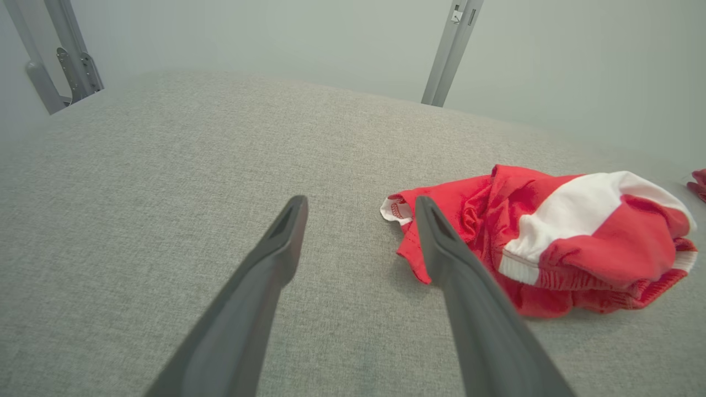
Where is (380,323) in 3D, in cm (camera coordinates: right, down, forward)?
(1.7, 8.3, 16.7)

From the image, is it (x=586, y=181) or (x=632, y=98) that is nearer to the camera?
(x=586, y=181)

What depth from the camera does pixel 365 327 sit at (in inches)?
6.46

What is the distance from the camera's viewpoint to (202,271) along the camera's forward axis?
0.558ft

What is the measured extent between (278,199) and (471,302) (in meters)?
0.178

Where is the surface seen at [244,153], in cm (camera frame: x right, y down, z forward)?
(-10.3, -3.5, 25.4)

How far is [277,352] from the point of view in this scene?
148 millimetres

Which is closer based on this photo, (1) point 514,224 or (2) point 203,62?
(1) point 514,224

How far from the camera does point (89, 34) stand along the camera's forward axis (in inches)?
24.50

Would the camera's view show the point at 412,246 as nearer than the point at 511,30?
Yes

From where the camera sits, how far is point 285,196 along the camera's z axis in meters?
0.224

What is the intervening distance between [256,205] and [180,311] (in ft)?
0.282

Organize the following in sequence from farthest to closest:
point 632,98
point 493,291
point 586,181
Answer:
point 632,98 > point 586,181 > point 493,291

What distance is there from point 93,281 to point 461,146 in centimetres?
35.2

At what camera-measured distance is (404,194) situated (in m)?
0.213

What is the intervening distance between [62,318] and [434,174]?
0.961ft

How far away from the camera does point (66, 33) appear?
1.940 feet

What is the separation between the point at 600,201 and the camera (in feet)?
0.535

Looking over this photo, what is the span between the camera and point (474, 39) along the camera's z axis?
0.665 m

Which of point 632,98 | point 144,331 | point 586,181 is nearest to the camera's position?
point 144,331

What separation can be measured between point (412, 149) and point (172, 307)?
0.257 metres

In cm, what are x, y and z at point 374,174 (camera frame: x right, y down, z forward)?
(2.1, -1.5, 26.1)

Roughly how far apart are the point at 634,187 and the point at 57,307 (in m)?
0.356
